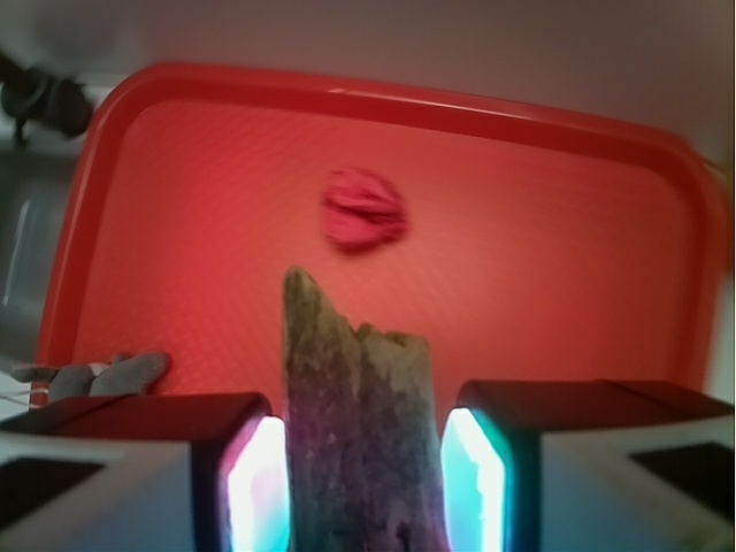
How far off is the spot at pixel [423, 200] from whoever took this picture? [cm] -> approximately 23.0 centimeters
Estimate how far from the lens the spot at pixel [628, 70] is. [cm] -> approximately 19.4 centimeters
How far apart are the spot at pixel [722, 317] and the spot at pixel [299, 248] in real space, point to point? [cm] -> approximately 26.2 centimeters
